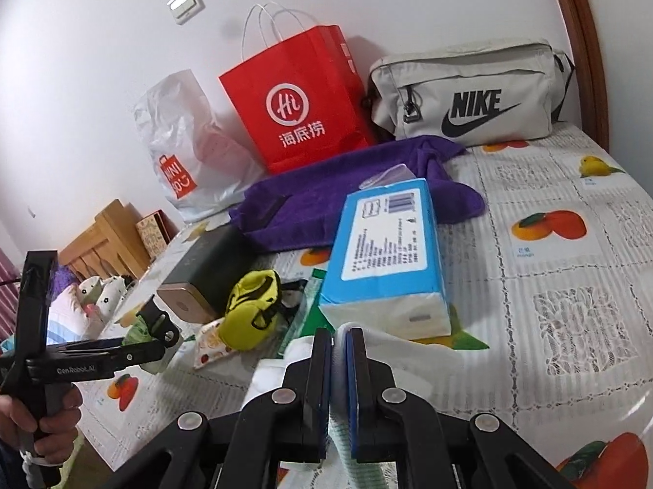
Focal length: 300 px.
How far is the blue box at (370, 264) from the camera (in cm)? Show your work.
Real size ≈ 8.7 cm
Opposite edges: (327, 271), (439, 255)
Size in pixels = sqrt((439 - 327)^2 + (271 - 255)^2) = 113 px
Depth = focal length * real size / size in pixels = 300 * 8.7 / 113 = 23.1 cm
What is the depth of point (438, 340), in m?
0.217
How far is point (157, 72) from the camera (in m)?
0.589
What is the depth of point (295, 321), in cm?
27.6
